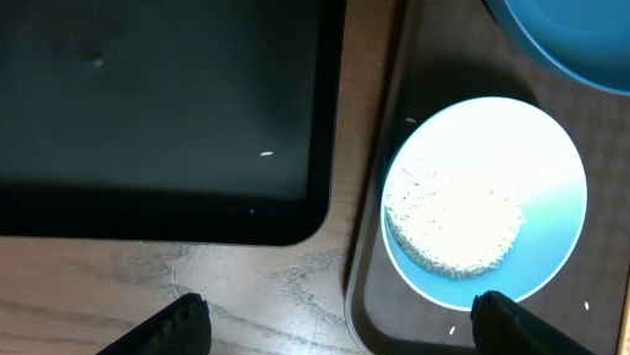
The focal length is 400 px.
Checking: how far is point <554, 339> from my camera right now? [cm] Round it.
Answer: Point <554, 339> has a depth from the camera of 6 cm.
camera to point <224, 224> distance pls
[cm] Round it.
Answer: Point <224, 224> appears at a camera distance of 25 cm.
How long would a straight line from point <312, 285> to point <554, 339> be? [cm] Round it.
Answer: Measured point to point, point <312, 285> and point <554, 339> are 21 cm apart.
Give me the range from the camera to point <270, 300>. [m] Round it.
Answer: The camera is separated from point <270, 300> by 0.26 m.
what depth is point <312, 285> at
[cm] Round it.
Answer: The range from the camera to point <312, 285> is 26 cm.
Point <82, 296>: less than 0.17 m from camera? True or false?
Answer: false
